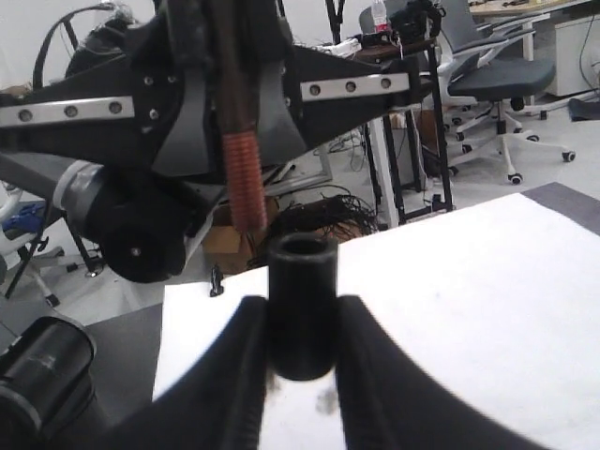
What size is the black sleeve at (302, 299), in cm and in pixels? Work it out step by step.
Real size ~ 3.7 cm
Edges: (302, 232), (302, 381)
Apparent size = 381 - 232 = 149 px
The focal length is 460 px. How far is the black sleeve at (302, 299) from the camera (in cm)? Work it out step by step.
Depth = focal length * real size / apparent size = 460 * 3.7 / 149 = 11.4 cm
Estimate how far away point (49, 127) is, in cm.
16.9
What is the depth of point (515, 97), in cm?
236.8
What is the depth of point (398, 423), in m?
0.066
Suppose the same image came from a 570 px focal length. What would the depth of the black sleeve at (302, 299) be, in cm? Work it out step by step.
Depth = focal length * real size / apparent size = 570 * 3.7 / 149 = 14.2 cm
